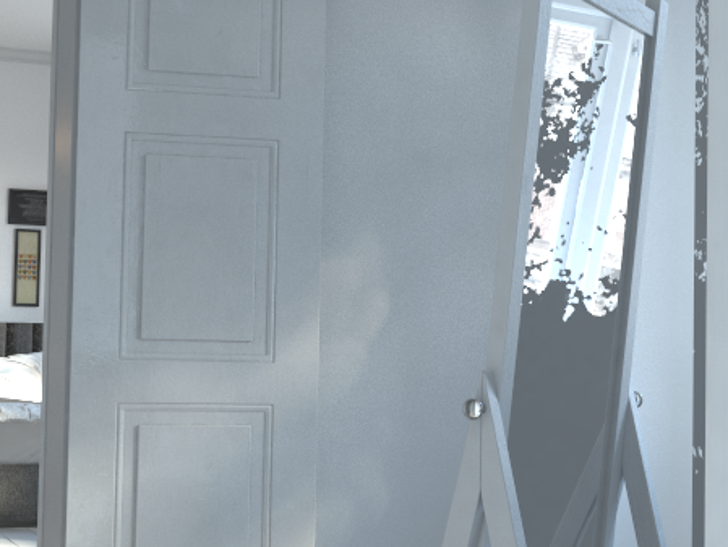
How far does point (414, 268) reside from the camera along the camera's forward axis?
4.24 meters

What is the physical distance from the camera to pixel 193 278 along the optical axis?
3.84 meters

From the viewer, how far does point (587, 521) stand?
7.40 feet

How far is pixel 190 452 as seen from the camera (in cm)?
381

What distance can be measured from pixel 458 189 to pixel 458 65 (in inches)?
14.6

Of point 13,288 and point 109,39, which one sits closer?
point 109,39

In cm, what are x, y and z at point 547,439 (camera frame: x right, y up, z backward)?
(27, -24, -209)

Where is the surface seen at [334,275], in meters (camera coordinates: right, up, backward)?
(-0.08, 0.00, -4.14)

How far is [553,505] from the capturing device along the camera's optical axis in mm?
2133

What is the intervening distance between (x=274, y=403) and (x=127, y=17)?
111cm

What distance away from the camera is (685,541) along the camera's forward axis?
459cm

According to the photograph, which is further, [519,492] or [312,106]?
[312,106]

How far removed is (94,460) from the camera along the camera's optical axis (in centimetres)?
375

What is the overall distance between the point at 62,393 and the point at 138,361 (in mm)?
234

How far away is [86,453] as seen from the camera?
3743mm

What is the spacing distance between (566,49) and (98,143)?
202cm

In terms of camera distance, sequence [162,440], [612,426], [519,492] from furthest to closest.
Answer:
1. [162,440]
2. [612,426]
3. [519,492]

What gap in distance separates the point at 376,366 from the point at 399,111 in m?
0.75

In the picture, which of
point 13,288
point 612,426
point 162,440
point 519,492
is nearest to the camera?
point 519,492

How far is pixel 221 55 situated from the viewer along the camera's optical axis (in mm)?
3884

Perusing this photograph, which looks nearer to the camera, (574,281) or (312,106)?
(574,281)

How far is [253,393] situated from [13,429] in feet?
11.7

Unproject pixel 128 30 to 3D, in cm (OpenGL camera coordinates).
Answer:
(-63, 65, -382)
